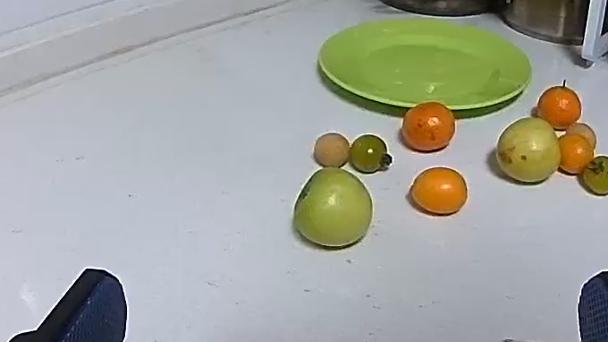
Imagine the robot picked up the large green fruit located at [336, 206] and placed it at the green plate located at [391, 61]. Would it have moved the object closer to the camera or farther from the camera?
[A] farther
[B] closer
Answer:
[A]
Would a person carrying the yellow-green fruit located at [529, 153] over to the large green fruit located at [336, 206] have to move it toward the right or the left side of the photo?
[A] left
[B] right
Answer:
[A]
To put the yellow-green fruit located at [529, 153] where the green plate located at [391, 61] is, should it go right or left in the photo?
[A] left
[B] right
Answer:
[A]
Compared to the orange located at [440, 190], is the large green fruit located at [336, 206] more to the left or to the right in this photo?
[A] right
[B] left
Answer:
[B]
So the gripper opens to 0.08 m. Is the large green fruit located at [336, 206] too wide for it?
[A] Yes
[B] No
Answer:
[B]
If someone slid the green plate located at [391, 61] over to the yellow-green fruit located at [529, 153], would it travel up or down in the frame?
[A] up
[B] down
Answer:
[B]
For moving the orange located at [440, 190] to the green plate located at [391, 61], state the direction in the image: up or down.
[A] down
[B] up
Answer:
[B]
